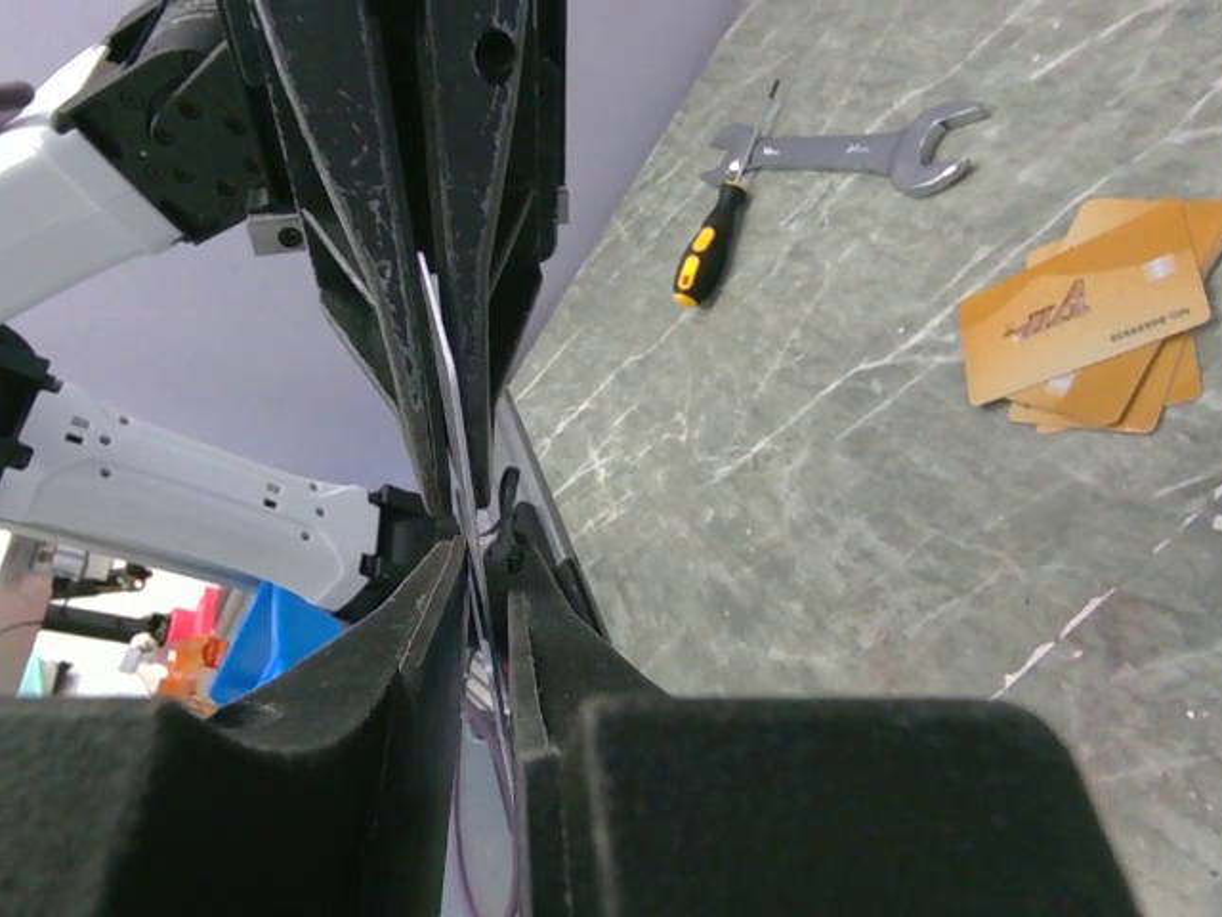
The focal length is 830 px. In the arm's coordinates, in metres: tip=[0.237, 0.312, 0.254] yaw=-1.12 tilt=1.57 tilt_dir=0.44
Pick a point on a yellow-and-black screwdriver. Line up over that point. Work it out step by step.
Yellow-and-black screwdriver: at (701, 268)
Going straight down, the gripper lands at: (1167, 800)
Gap right in the picture ≈ -0.099 m
Gap up in the picture ≈ 0.350 m
Picture right, in the arm's axes = (cos(yaw), sin(yaw)) = (cos(-1.12), sin(-1.12)) = (0.436, -0.900)
Picture up, in the arm's axes = (-sin(yaw), cos(yaw)) = (0.900, 0.436)
Move = gap right · picture right + gap up · picture up = -0.099 · (0.436, -0.900) + 0.350 · (0.900, 0.436) = (0.272, 0.242) m
Goal = tip + move = (0.237, 0.312) + (0.272, 0.242) = (0.509, 0.554) m
Distance to move = √(0.272² + 0.242²) = 0.364 m
Lined up before the move (within 0.02 m)? 0.364 ≥ 0.02, so no
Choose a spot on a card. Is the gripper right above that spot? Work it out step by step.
Card: at (1106, 297)
Going straight down, the gripper lands at: (1167, 800)
Gap right in the picture ≈ 0.065 m, ignoring height (the point only appears left of the landing spot because of the viewpoint)
Gap up in the picture ≈ 0.165 m
Picture right, in the arm's axes = (cos(yaw), sin(yaw)) = (cos(-1.12), sin(-1.12)) = (0.436, -0.900)
Picture up, in the arm's axes = (-sin(yaw), cos(yaw)) = (0.900, 0.436)
Move = gap right · picture right + gap up · picture up = 0.065 · (0.436, -0.900) + 0.165 · (0.900, 0.436) = (0.177, 0.013) m
Goal = tip + move = (0.237, 0.312) + (0.177, 0.013) = (0.414, 0.325) m
Distance to move = √(0.177² + 0.013²) = 0.177 m
Lined up (within 0.02 m)? 0.177 ≥ 0.02, so no
